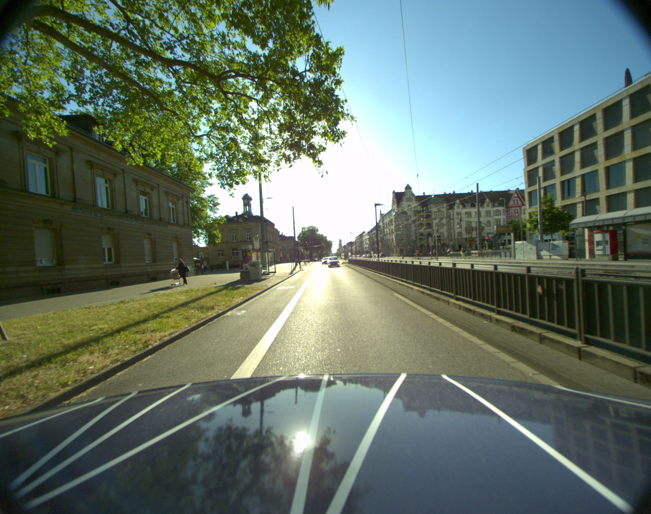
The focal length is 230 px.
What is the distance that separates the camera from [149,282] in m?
18.9

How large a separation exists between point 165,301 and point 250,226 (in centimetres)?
4583

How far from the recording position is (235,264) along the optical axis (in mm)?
51128

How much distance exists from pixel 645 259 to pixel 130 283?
3325 cm

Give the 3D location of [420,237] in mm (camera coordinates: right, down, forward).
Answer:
(32396, -7758, 79325)

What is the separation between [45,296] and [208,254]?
48.9 m

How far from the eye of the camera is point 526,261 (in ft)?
60.2

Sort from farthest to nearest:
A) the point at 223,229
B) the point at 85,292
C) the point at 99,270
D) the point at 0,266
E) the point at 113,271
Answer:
the point at 223,229 → the point at 113,271 → the point at 99,270 → the point at 85,292 → the point at 0,266

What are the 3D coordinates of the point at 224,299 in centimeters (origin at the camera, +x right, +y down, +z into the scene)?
(-428, 166, 960)

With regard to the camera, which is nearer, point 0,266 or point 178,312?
point 178,312

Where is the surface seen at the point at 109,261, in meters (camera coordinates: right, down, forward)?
(-16.61, 0.16, 17.51)

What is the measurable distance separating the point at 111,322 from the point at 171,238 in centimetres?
1814

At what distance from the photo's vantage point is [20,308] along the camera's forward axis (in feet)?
30.3

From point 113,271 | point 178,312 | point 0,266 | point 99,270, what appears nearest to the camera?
point 178,312

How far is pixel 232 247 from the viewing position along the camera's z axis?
5264cm

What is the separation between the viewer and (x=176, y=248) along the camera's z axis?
75.6 feet

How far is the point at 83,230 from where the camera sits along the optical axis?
46.2ft

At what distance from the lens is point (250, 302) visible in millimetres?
9035

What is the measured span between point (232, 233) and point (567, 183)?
61.0 meters

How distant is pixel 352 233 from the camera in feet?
107

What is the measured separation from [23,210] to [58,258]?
283cm

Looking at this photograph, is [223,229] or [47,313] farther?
[223,229]
